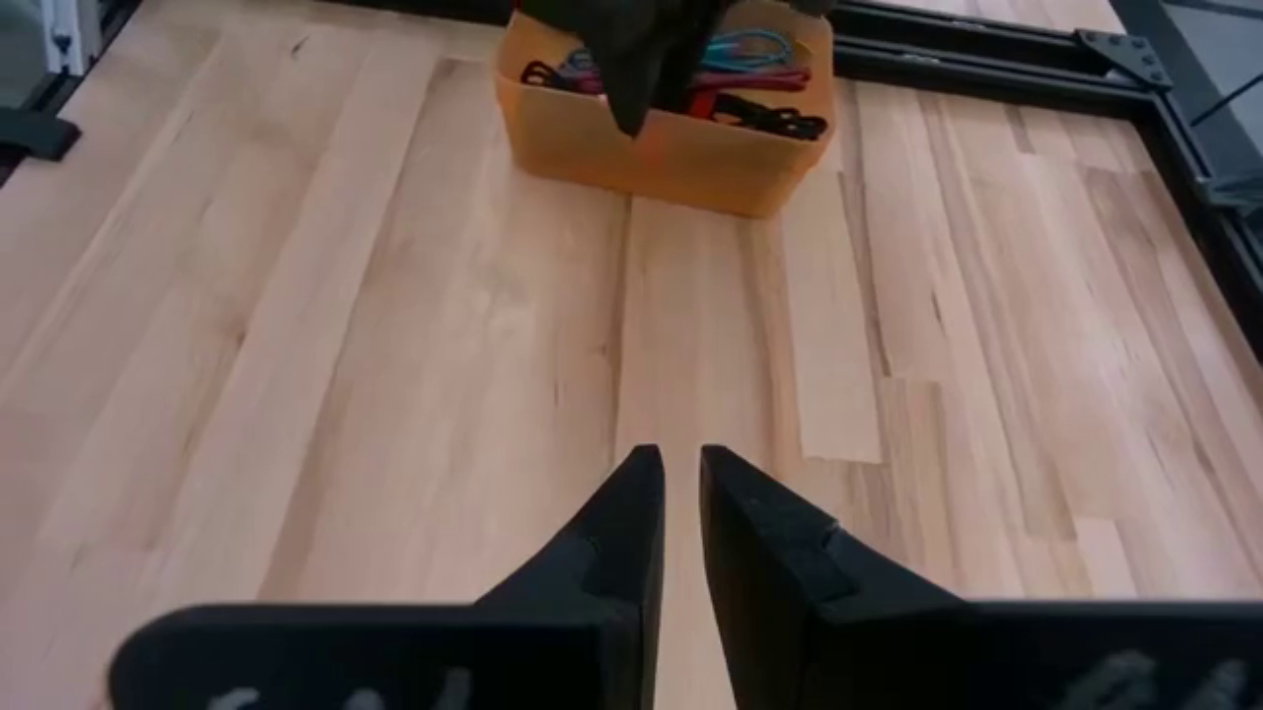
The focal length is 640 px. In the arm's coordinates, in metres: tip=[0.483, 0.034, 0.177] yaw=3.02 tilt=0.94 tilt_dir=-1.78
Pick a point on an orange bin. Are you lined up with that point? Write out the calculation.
Orange bin: pixel (703, 164)
Spot straight below the gripper: (600, 645)
Offset right in the image ~ 0.047 m
Offset up in the image ~ 0.240 m
Image right, in the arm's axes = (cos(yaw), sin(yaw)) = (cos(3.02), sin(3.02)) = (-0.993, 0.121)
Image up, in the arm's axes = (-sin(yaw), cos(yaw)) = (-0.121, -0.993)
Move = offset right * image right + offset up * image up = 0.047 * (-0.993, 0.121) + 0.240 * (-0.121, -0.993) = (-0.076, -0.233) m
Target = tip + move = (0.483, 0.034) + (-0.076, -0.233) = (0.407, -0.199) m
Distance to move = sqrt((-0.076)**2 + (-0.233)**2) = 0.245 m
Lined up (within 0.02 m)? 0.245 >= 0.02, so no
